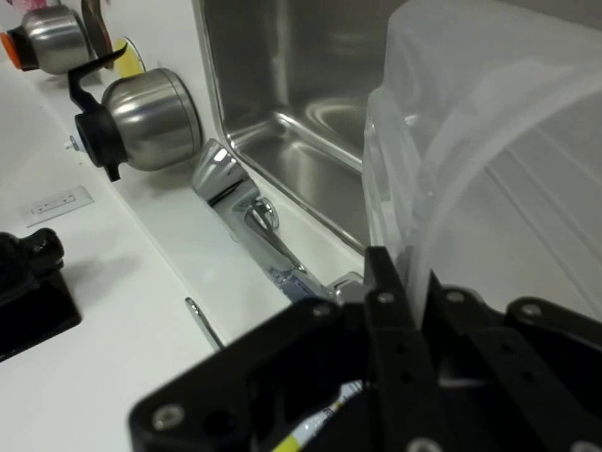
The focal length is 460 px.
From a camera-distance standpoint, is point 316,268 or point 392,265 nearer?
point 392,265

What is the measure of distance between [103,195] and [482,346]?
2.847ft

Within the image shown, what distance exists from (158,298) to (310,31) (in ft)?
1.48

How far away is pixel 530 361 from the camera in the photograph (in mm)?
92

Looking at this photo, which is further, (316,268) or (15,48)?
(15,48)

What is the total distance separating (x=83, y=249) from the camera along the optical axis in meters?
0.74

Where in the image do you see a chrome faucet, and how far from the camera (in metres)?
(262, 241), 0.392 metres

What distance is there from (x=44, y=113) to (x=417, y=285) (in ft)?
4.14

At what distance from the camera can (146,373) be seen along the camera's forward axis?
0.56 m

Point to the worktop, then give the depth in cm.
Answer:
[165, 34], 75.6 cm

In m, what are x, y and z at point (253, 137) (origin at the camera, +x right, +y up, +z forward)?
(-0.082, 0.151, 0.786)

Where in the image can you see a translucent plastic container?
[554,170]

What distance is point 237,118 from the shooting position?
0.77 meters

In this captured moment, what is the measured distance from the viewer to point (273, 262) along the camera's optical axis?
40.9 cm

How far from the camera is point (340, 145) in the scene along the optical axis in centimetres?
75.2

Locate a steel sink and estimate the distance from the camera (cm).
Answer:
[328, 62], 70.8 cm

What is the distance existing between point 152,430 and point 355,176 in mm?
655

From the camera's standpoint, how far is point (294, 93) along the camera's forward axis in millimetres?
780

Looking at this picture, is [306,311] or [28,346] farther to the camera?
[28,346]

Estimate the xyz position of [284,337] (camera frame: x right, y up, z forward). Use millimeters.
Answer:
(-4, -26, 108)

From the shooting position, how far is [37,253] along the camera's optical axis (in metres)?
0.61
